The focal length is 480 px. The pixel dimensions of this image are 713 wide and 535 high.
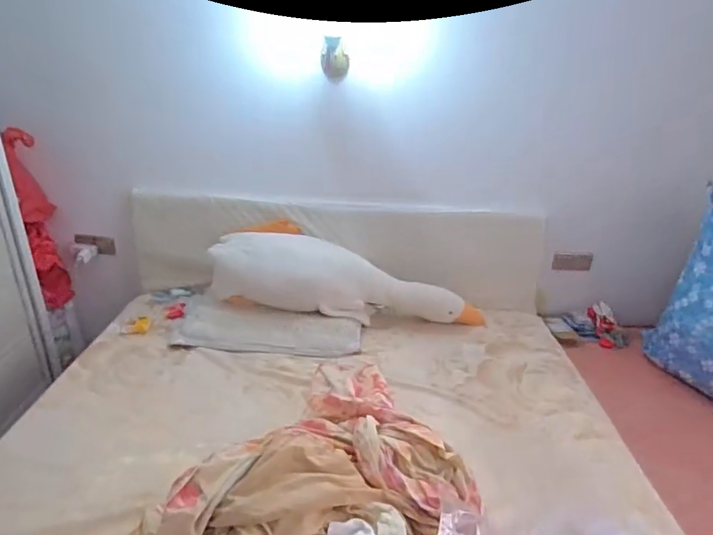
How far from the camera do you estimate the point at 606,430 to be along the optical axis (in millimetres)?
1476

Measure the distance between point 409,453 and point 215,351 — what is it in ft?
3.05

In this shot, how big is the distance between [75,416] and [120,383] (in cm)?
17.7

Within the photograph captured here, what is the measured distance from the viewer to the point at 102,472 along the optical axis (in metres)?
1.27

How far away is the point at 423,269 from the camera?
2.36 metres

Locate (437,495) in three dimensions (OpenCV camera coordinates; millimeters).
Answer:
(182, 512, 1069)

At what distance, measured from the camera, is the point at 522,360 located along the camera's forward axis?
1874mm

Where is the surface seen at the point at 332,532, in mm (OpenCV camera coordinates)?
(-50, 546, 981)

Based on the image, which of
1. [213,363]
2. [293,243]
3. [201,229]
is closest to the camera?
[213,363]

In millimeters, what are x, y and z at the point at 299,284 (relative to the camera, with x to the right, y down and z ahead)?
(-223, 68, 1873)

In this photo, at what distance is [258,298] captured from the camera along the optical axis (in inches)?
75.50

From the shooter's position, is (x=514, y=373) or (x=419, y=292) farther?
(x=419, y=292)

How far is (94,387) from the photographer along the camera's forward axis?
1.50m

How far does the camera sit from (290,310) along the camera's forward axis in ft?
6.22

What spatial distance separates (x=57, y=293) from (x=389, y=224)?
1581mm

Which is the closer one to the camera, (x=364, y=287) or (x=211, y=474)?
(x=211, y=474)

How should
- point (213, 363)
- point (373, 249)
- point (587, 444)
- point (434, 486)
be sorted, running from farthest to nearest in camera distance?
point (373, 249) → point (213, 363) → point (587, 444) → point (434, 486)

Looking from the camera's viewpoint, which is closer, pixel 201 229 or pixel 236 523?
pixel 236 523

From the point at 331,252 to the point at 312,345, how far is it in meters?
0.37

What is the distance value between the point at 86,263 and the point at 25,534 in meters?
1.34

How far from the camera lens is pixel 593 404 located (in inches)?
62.58

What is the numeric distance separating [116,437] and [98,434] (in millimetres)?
50

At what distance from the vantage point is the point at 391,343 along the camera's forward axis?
1920mm
